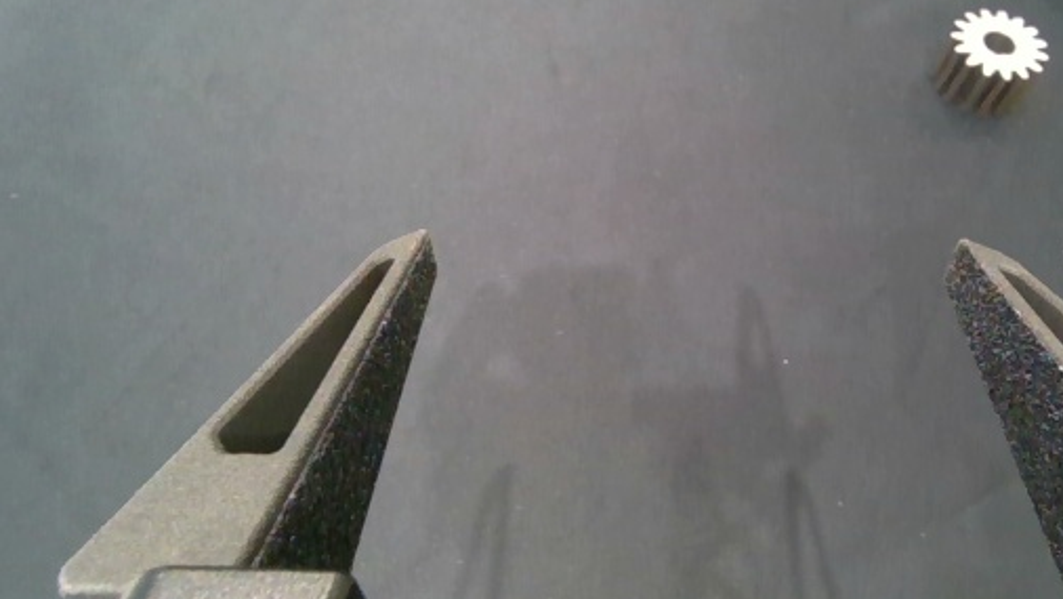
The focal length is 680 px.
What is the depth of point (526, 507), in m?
0.234
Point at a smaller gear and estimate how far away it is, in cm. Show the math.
Location: (996, 55)
Edges: (973, 108), (1011, 17)
Size in the image = √((1011 - 973)² + (108 - 17)²) = 99 px
Real size ≈ 4.5 cm
Distance = focal length × real size / size in the image = 680 × 4.5 / 99 = 30.9 cm
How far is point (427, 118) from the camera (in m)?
0.304
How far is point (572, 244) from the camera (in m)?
0.280
